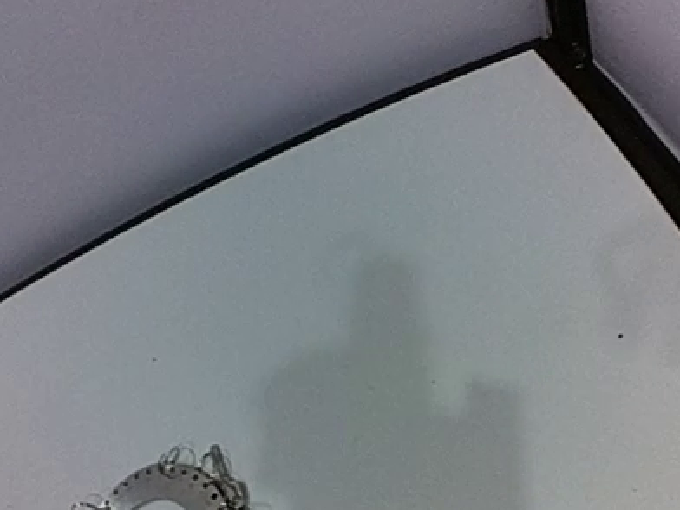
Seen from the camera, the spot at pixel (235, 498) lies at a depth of 35.2 centimetres.
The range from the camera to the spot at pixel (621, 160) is 39.7 centimetres.
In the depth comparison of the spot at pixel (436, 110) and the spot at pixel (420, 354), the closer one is the spot at pixel (420, 354).
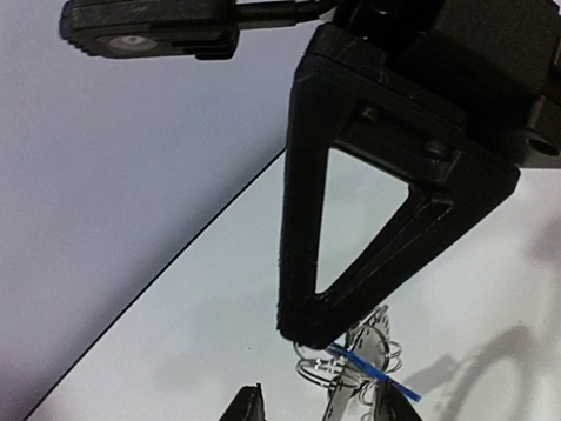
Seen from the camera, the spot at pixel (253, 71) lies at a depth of 70.4 centimetres.
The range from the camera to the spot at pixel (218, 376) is 44.3 centimetres.
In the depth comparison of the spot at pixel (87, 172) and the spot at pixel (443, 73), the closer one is the spot at pixel (443, 73).
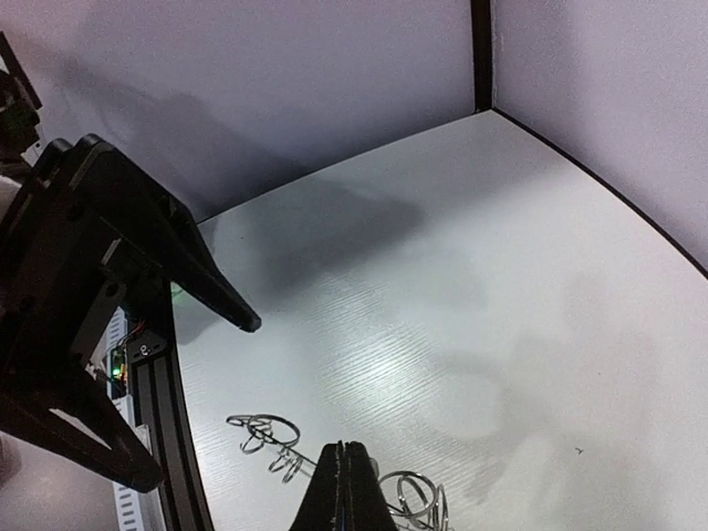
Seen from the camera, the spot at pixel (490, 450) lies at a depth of 32.1 centimetres.
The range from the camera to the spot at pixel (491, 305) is 42.6 centimetres.
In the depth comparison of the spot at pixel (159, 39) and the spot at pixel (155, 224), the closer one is the spot at pixel (155, 224).
